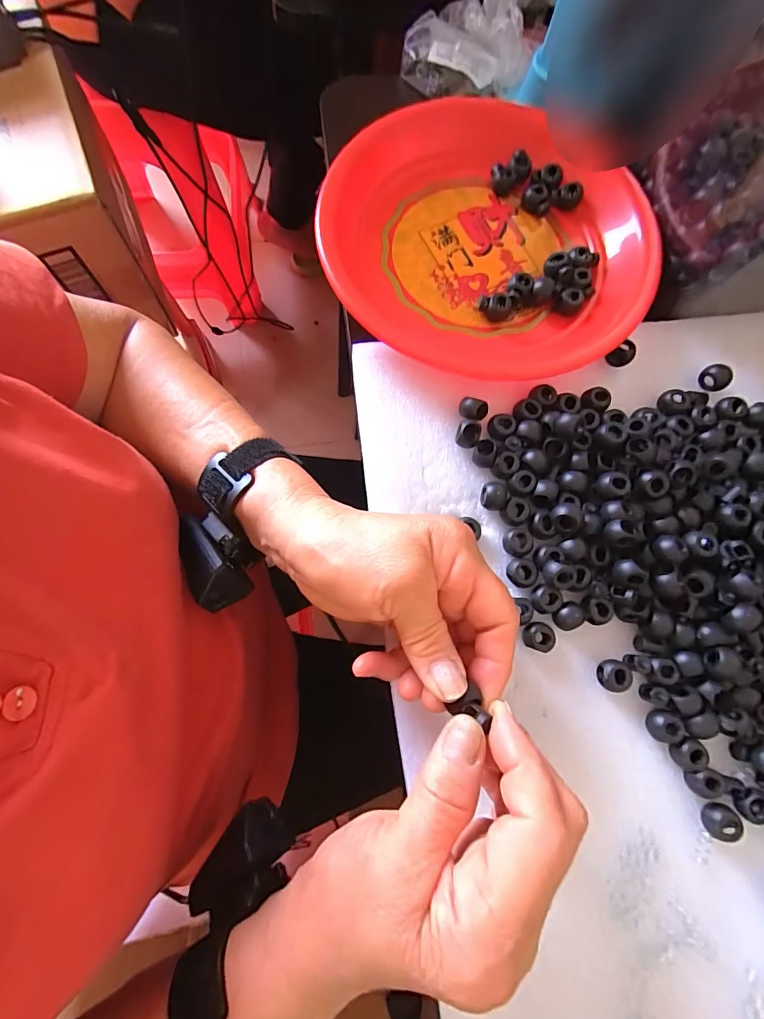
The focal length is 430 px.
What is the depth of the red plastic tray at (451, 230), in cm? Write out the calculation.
Edges: (314, 235), (661, 235)
Physical size ≈ 23.7 cm
Apparent size = 661 - 314 = 347 px
Distance from the camera = focal length × physical size / apparent size = 430 × 23.7 / 347 = 29.4 cm
